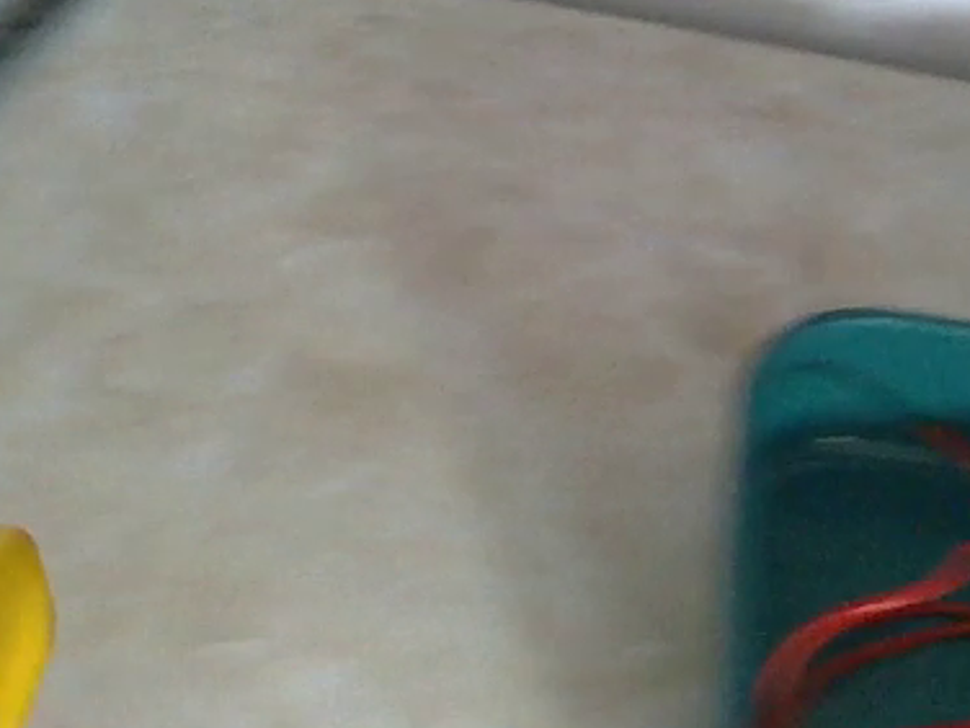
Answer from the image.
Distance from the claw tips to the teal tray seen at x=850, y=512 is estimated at 28 centimeters.
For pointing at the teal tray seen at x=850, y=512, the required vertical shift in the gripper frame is down.
